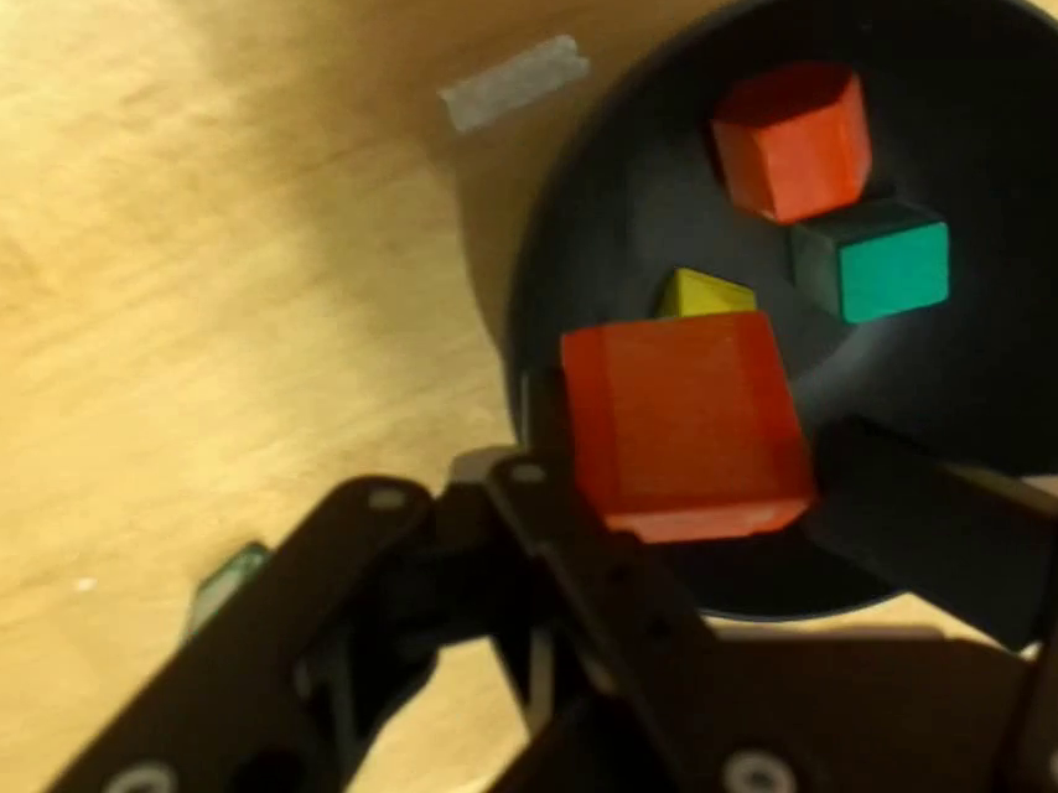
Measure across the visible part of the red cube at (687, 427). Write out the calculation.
Actual size: about 4.0 cm
Endpoints: (675, 318), (700, 540)
Size in pixels = sqrt((700 - 675)^2 + (540 - 318)^2) = 223 px
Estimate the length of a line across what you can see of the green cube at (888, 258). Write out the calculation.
Actual size: about 4.4 cm
Endpoints: (795, 271), (947, 250)
Size in pixels = sqrt((947 - 795)^2 + (271 - 250)^2) = 153 px
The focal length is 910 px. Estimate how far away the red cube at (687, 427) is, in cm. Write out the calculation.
Distance = focal length * actual size / size in pixels = 910 * 4.0 / 223 = 16.3 cm
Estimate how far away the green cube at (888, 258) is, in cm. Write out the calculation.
Distance = focal length * actual size / size in pixels = 910 * 4.4 / 153 = 26.2 cm
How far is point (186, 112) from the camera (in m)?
0.241
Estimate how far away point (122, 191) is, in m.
0.246
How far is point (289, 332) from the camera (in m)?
0.270
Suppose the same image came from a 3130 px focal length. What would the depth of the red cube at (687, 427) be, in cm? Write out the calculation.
Distance = focal length * actual size / size in pixels = 3130 * 4.0 / 223 = 56.1 cm
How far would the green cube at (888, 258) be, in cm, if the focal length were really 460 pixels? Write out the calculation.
Distance = focal length * actual size / size in pixels = 460 * 4.4 / 153 = 13.2 cm
